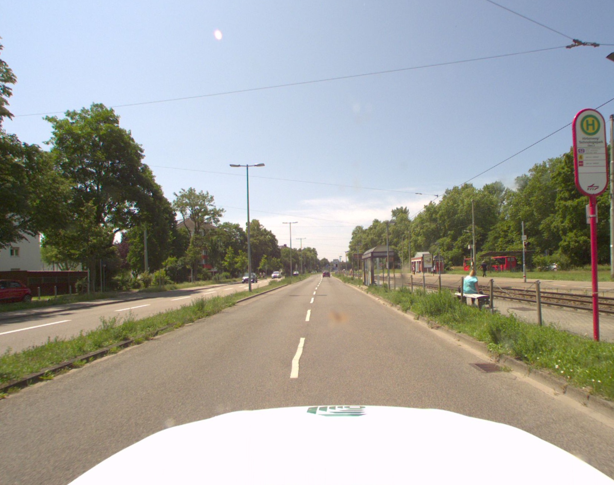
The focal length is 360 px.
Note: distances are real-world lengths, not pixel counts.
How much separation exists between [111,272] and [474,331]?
125 feet

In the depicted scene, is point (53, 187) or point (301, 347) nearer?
point (301, 347)

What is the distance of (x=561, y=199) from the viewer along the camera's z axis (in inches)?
1674

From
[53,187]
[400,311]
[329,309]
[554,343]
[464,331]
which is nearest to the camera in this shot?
[554,343]

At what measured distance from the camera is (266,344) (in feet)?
24.4

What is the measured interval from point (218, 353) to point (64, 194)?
24.5 m

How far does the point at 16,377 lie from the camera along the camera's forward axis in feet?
16.6

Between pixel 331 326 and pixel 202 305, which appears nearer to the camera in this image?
pixel 331 326

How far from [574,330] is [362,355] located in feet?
13.3

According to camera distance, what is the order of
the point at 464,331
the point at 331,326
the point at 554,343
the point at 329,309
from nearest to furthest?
the point at 554,343, the point at 464,331, the point at 331,326, the point at 329,309

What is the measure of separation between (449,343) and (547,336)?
1.78 metres

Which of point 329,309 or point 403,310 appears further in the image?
point 329,309

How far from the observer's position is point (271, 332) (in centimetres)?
891

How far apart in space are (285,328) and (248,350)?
2.62m

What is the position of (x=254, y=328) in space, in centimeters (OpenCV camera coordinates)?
(-137, 228, 959)

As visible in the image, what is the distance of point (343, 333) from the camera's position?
8405 mm

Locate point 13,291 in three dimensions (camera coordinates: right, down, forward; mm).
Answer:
(-17114, 2914, 22245)

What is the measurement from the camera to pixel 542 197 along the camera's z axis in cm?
6922

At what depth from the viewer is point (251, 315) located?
1235cm

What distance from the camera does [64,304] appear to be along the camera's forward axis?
2150 cm

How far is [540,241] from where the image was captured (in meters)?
70.7

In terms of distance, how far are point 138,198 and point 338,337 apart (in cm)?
2863

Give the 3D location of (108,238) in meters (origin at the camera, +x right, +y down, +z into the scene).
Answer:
(-13.85, -0.18, 26.46)
